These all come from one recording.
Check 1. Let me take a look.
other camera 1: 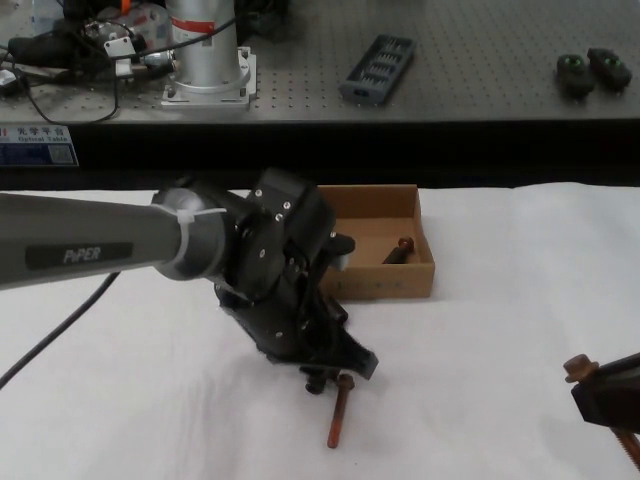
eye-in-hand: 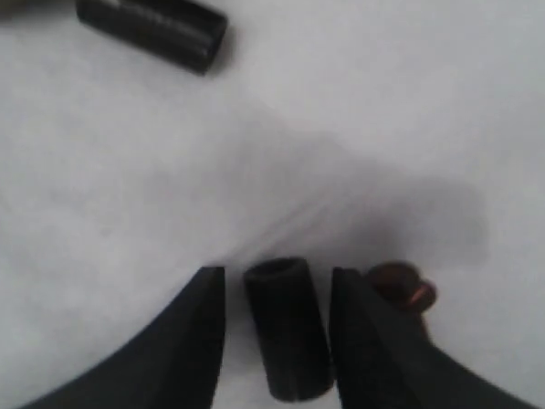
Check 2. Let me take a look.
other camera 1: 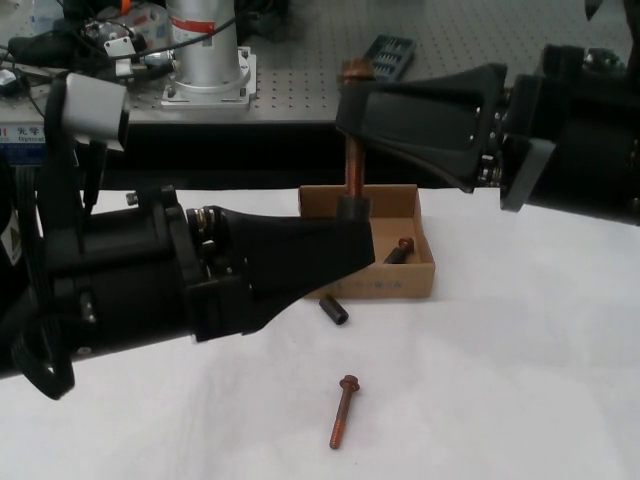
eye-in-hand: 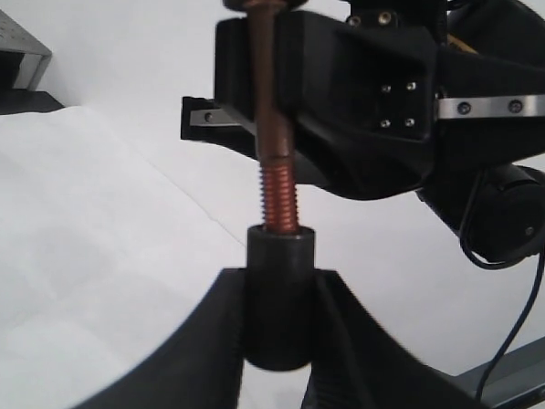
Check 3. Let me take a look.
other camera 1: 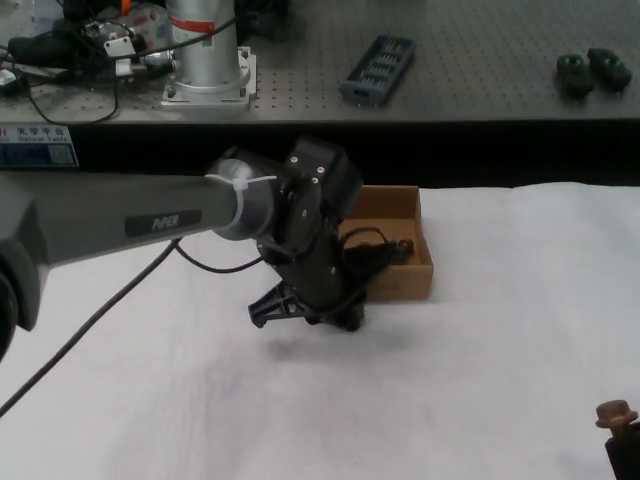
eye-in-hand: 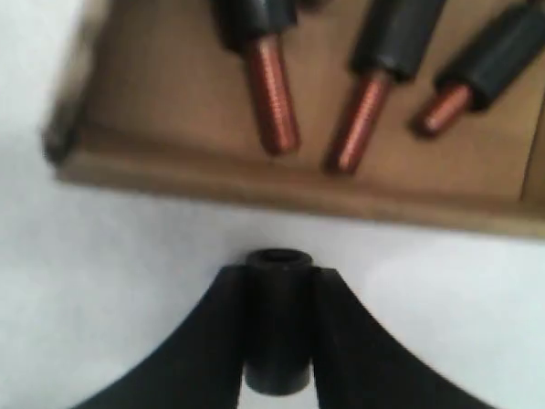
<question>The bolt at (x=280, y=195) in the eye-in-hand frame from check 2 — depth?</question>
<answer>10.6 centimetres.</answer>
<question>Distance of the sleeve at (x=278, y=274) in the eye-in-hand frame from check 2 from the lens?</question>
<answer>It's roughly 10.4 centimetres from the lens.</answer>
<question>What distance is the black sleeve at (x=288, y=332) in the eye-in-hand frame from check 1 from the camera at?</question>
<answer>11.3 centimetres, roughly.</answer>
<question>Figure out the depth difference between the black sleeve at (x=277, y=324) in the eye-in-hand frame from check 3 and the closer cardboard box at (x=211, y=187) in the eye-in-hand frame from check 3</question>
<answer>About 3.7 centimetres.</answer>
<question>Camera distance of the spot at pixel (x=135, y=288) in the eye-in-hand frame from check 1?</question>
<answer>It's roughly 12.3 centimetres from the lens.</answer>
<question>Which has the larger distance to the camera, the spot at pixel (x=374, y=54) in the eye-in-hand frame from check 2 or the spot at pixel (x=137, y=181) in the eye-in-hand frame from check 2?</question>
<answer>The spot at pixel (x=137, y=181) in the eye-in-hand frame from check 2 is further away.</answer>
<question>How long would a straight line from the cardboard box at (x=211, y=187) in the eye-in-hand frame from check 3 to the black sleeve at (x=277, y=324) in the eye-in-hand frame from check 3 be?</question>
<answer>Best guess: 4.9 centimetres.</answer>
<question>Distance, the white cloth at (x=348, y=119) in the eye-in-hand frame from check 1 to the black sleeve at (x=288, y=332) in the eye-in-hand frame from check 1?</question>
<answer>Just about 6.1 centimetres.</answer>
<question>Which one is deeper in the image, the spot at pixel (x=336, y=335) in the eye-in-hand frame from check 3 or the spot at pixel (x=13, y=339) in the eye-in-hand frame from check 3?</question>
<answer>It's the spot at pixel (x=13, y=339) in the eye-in-hand frame from check 3.</answer>
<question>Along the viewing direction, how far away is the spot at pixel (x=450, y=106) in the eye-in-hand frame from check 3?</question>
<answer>Its depth is about 12.5 centimetres.</answer>
